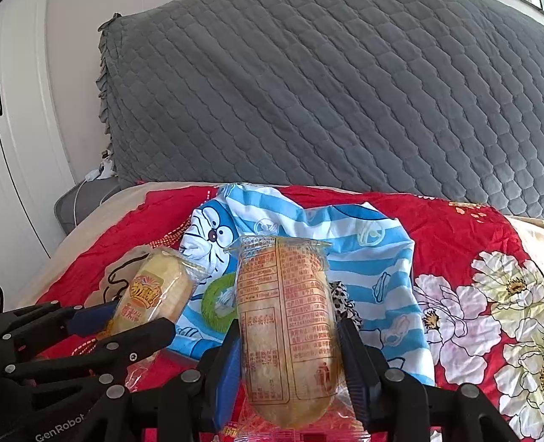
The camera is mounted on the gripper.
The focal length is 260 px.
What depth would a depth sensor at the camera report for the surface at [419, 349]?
16.1 centimeters.
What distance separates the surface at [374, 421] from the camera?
5.2 centimeters.
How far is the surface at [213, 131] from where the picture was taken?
61.5 centimeters.
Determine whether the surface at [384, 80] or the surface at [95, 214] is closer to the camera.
The surface at [384, 80].
